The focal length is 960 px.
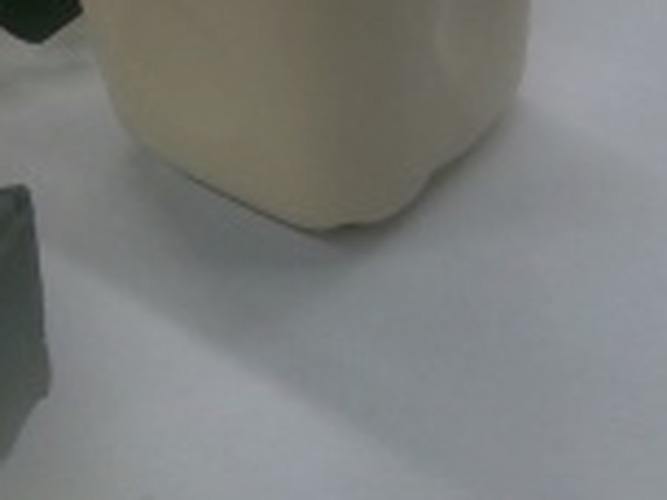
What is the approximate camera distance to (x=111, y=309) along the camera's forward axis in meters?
0.198

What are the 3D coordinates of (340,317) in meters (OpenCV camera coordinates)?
(0.002, 0.013, 0.192)

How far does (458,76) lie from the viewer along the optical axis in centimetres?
19.4

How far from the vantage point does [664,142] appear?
22.3cm

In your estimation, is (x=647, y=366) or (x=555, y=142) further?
(x=555, y=142)

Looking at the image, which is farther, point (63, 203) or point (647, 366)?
point (63, 203)

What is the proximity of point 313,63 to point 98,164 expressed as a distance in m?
0.083

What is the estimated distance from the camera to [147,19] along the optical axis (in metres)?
0.184

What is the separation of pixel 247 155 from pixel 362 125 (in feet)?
0.090

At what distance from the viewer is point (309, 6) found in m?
0.160

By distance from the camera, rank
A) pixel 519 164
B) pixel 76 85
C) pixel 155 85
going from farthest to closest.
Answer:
pixel 76 85
pixel 519 164
pixel 155 85

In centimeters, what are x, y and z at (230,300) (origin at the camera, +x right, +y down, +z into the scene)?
(-2.1, 1.0, 19.8)

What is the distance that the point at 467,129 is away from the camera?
0.688ft

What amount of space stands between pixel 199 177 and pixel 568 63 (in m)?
0.105

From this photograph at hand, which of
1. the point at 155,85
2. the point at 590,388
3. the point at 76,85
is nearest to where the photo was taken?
the point at 590,388

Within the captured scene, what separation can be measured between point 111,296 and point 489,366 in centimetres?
7.8

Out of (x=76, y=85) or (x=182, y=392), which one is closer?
(x=182, y=392)

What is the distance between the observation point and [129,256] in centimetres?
20.9

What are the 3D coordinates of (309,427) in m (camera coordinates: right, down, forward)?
(-0.004, 0.031, 0.174)

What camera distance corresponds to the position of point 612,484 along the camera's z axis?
0.162m

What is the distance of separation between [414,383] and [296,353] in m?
0.024

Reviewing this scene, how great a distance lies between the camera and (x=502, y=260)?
0.654 feet
